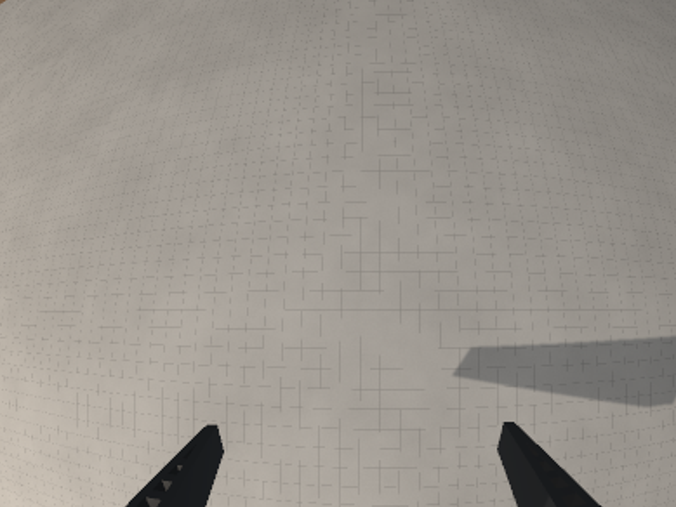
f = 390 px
the point at (583, 101) distance to camera: 0.22 metres.
the point at (53, 438) z distance from camera: 0.18 metres.
the point at (258, 457) depth: 0.17 metres.
closest to lens, the point at (633, 122) or the point at (125, 99): The point at (633, 122).
